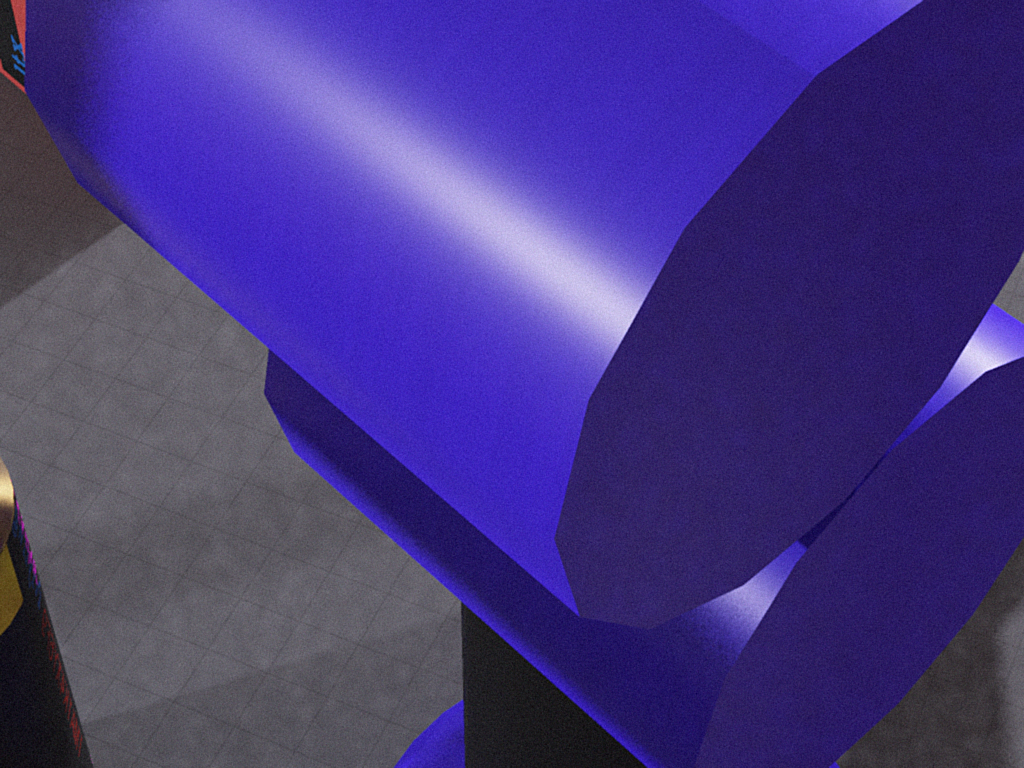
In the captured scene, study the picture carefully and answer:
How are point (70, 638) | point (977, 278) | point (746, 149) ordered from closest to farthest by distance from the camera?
1. point (746, 149)
2. point (977, 278)
3. point (70, 638)

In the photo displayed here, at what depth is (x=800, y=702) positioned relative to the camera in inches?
12.33

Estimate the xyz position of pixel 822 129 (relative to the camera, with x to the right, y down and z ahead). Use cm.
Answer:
(3.1, -2.5, 20.9)

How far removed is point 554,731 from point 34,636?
120 millimetres

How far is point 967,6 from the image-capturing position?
0.22m

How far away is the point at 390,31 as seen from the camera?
22.0 cm

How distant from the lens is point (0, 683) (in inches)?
16.22

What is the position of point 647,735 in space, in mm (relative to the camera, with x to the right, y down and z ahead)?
(19, 50, 301)

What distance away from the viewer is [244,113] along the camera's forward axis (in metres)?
0.23

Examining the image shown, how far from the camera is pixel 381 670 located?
529 mm

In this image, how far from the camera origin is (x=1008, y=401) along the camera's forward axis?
11.86 inches

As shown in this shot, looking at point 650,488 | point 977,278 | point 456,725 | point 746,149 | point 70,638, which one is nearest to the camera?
point 746,149

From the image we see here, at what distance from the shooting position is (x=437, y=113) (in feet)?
0.71

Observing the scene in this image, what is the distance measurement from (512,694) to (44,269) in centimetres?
30.7

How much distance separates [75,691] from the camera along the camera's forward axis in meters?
0.53

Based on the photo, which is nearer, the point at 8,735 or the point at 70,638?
the point at 8,735

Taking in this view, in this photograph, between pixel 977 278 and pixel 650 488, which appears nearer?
pixel 650 488

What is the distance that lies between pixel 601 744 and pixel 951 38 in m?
0.17

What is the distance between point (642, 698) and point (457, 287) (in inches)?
3.99

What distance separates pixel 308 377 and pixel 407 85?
0.05 metres

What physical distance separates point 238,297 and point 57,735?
0.22m

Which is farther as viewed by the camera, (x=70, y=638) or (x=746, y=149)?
(x=70, y=638)

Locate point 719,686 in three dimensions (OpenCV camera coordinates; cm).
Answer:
(2.8, 4.1, 28.4)
